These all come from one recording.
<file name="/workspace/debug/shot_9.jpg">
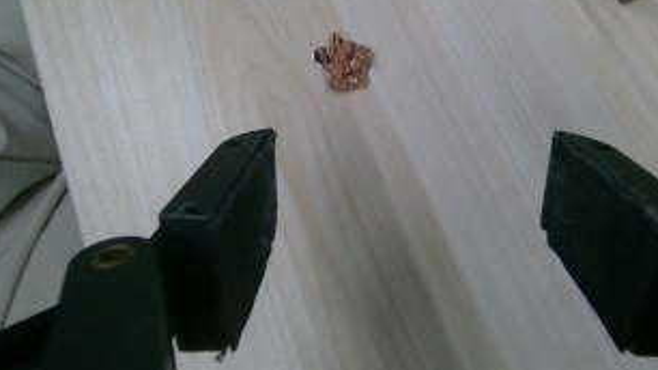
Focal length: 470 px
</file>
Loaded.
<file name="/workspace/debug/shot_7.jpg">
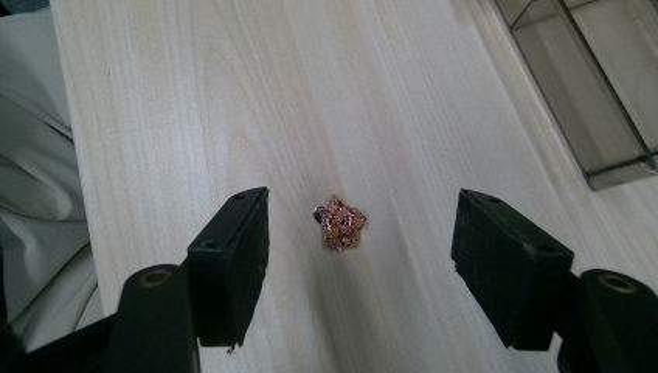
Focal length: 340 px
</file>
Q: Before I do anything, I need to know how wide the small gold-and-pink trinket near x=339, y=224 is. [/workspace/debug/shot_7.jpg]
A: I'd estimate 2.1 cm.
